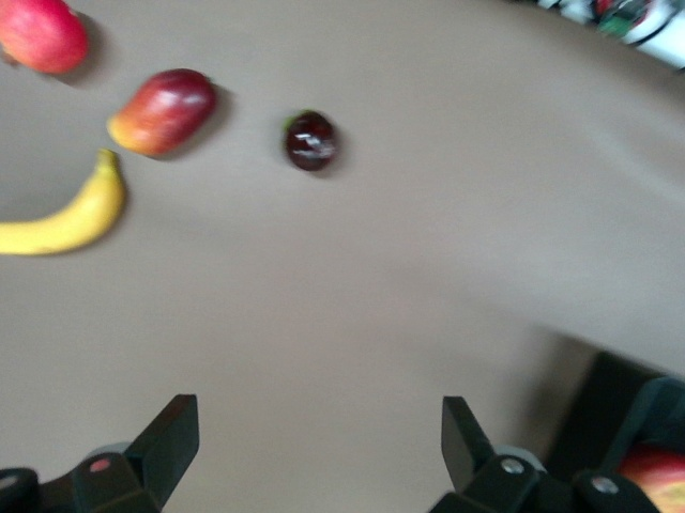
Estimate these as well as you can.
Operator: To reach the mango-like fruit seen at (x=174, y=102), how far do I go left or right, up or down, forward or back?
Robot: 162 millimeters left, 200 millimeters up and 268 millimeters forward.
Operator: To reach the banana, how far do I go left or right, up or down, forward or back?
Robot: 306 millimeters left, 68 millimeters up and 297 millimeters forward.
